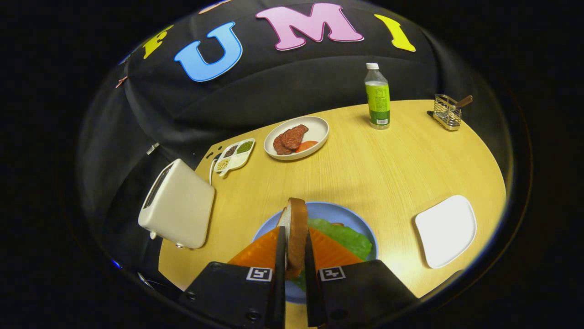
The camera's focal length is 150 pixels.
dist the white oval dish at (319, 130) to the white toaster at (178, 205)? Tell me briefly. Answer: Straight-line distance, the white oval dish at (319, 130) to the white toaster at (178, 205): 0.445 m.
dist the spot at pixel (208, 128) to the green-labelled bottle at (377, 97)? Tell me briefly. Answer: Straight-line distance, the spot at pixel (208, 128) to the green-labelled bottle at (377, 97): 0.761 m.
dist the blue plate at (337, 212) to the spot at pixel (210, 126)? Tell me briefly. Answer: Straight-line distance, the blue plate at (337, 212) to the spot at pixel (210, 126): 0.748 m.
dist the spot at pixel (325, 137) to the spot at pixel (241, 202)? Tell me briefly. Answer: Straight-line distance, the spot at pixel (325, 137) to the spot at pixel (241, 202): 0.287 m.
